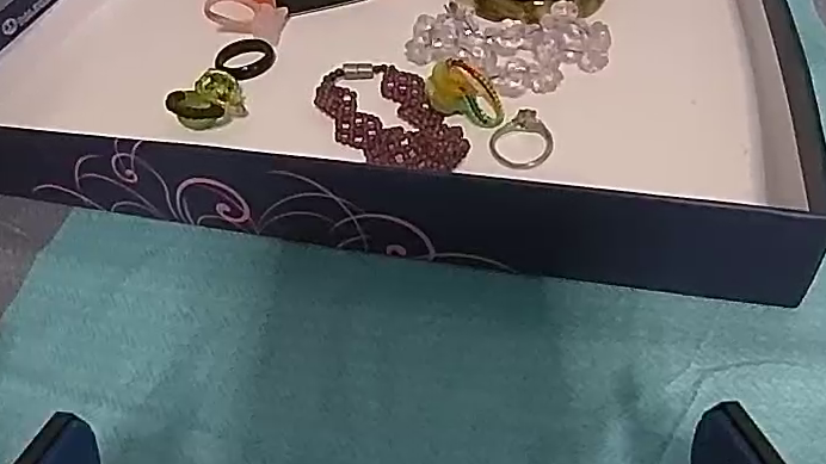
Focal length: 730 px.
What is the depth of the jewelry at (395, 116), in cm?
23.8
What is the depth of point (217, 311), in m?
0.182
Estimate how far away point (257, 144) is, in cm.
22.8
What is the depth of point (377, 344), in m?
0.170
